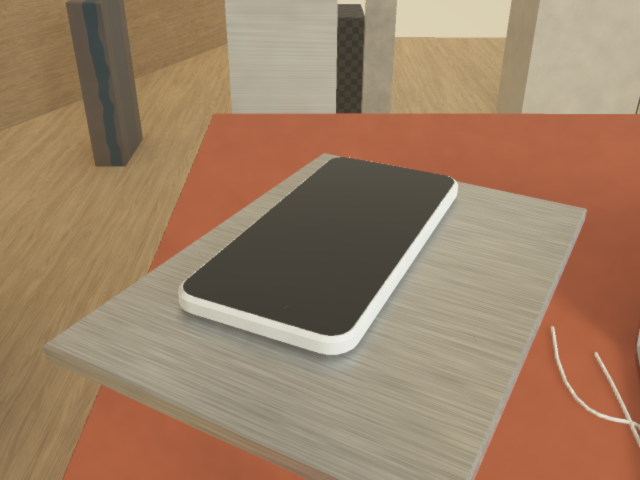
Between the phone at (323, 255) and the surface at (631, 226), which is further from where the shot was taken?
The surface at (631, 226) is further away.
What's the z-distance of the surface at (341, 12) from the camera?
Its depth is about 285.2 cm.
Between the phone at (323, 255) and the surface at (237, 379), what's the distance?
roughly 7.2 cm
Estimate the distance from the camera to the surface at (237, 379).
Depth: 21.4 cm.
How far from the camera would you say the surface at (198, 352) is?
Close to 22.5 cm.
